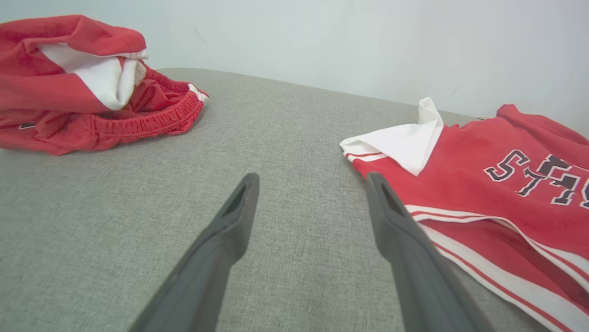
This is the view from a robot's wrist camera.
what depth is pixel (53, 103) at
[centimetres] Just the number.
22.1
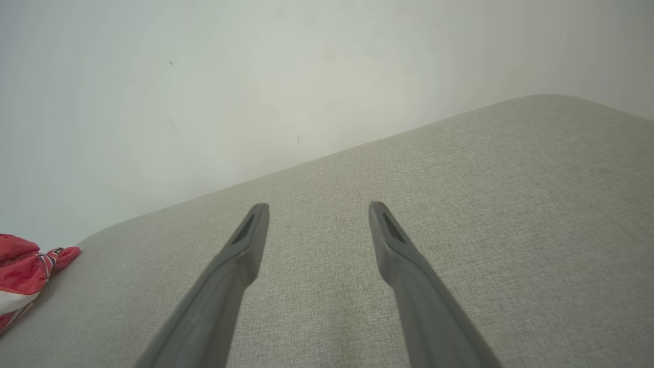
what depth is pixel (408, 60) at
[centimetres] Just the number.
50.3
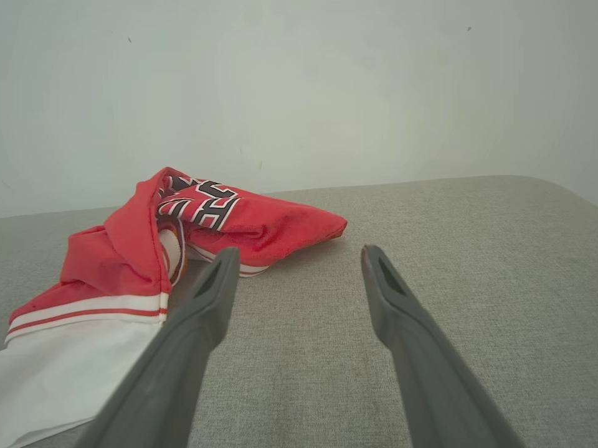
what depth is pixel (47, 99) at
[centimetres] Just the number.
61.3
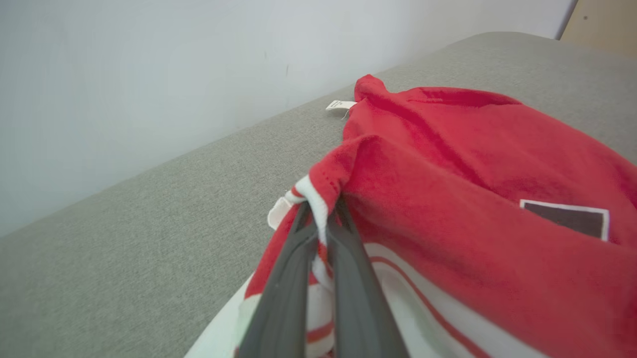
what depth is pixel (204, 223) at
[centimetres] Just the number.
19.5
